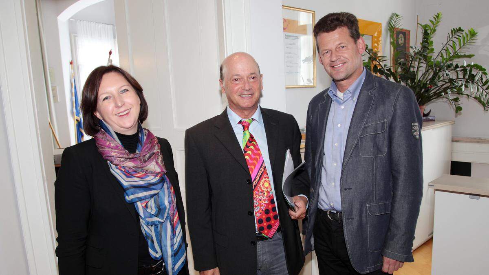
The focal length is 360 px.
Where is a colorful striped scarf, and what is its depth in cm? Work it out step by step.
Position in the image: (147, 192)
Edge pixels: (100, 120), (180, 268)
Span in the image = sqrt((180 - 100)^2 + (268 - 120)^2) = 168 px
Physical span: about 61.1 cm
Distance = focal length * physical span / span in the image = 360 * 61.1 / 168 = 130.9 cm
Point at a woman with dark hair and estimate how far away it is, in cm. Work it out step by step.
Position in the image: (117, 189)
Edge pixels: (109, 67), (125, 272)
Span in the image = sqrt((125 - 109)^2 + (272 - 67)^2) = 206 px
Physical span: about 72.0 cm
Distance = focal length * physical span / span in the image = 360 * 72.0 / 206 = 125.8 cm
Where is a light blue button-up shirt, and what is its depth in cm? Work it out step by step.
Position in the image: (336, 142)
Edge pixels: (324, 210), (364, 68)
Span in the image = sqrt((364 - 324)^2 + (210 - 68)^2) = 148 px
Physical span: about 58.5 cm
Distance = focal length * physical span / span in the image = 360 * 58.5 / 148 = 142.3 cm
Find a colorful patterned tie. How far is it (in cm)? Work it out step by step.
Position in the image: (259, 184)
Edge pixels: (245, 119), (271, 236)
Span in the image = sqrt((271 - 245)^2 + (236 - 119)^2) = 120 px
Physical span: about 48.2 cm
Distance = focal length * physical span / span in the image = 360 * 48.2 / 120 = 144.6 cm
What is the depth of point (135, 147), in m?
1.336
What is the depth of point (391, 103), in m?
1.292
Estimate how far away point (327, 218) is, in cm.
144.2
